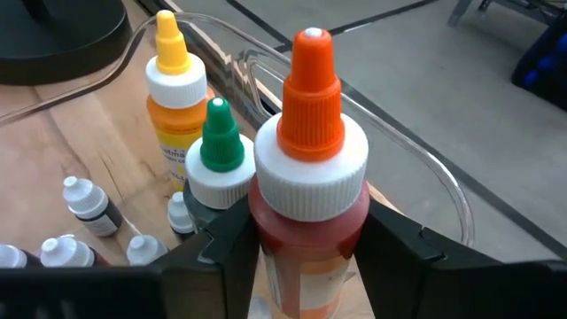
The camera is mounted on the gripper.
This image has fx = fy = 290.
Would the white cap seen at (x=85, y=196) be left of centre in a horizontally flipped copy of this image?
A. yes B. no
B
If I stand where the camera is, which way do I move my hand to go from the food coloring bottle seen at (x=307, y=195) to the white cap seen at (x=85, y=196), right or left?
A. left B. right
A
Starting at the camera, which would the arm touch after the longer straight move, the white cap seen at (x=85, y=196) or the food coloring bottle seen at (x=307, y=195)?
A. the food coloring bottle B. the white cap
B
